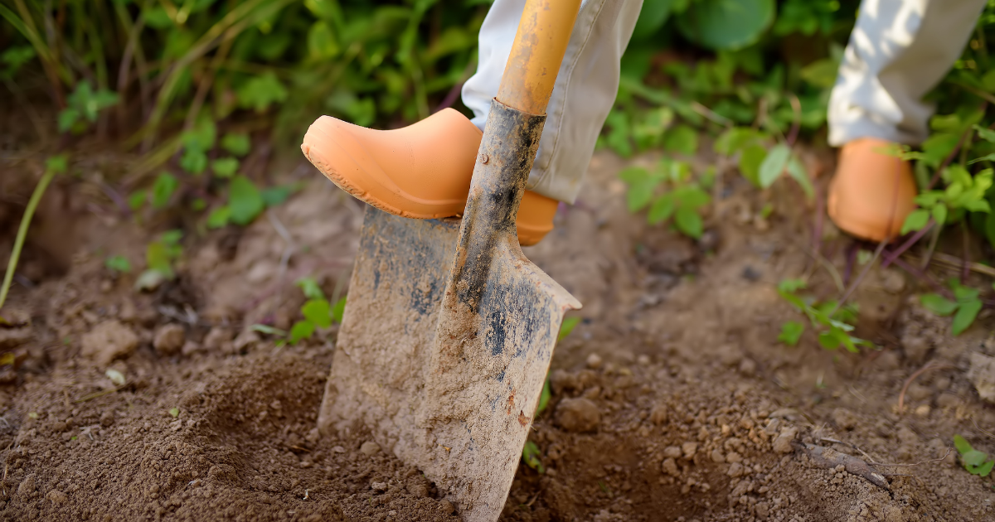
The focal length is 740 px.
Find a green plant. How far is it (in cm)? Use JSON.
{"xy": [820, 319], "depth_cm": 86.0}
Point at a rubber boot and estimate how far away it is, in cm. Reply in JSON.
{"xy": [414, 168], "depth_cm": 69.3}
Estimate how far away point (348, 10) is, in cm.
125.6
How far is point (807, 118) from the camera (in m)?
1.139
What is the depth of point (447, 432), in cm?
74.8
